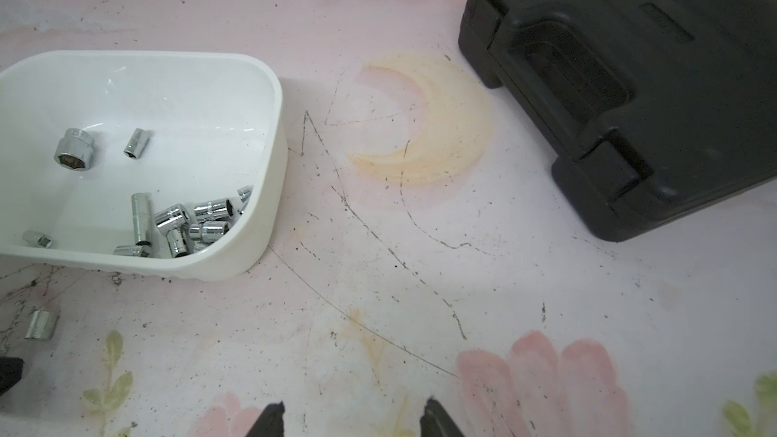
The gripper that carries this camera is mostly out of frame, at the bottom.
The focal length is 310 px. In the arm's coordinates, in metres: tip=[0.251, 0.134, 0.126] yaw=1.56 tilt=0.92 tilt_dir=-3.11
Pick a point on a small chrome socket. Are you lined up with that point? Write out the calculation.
Small chrome socket: pixel (73, 155)
Spot straight below the gripper: (359, 413)
Gap right in the image ≈ -0.252 m
Gap up in the image ≈ 0.189 m
Image right, in the arm's axes = (cos(yaw), sin(yaw)) = (cos(1.56), sin(1.56)) = (0.011, 1.000)
Image up, in the arm's axes = (-sin(yaw), cos(yaw)) = (-1.000, 0.011)
Move = gap right · image right + gap up · image up = -0.252 · (0.011, 1.000) + 0.189 · (-1.000, 0.011) = (-0.192, -0.250) m
Target = tip + move = (0.251, 0.134) + (-0.192, -0.250) = (0.059, -0.116) m
Length of the move = √((-0.192)² + (-0.250)²) = 0.315 m
Lined up (within 0.02 m)? 0.315 ≥ 0.02, so no
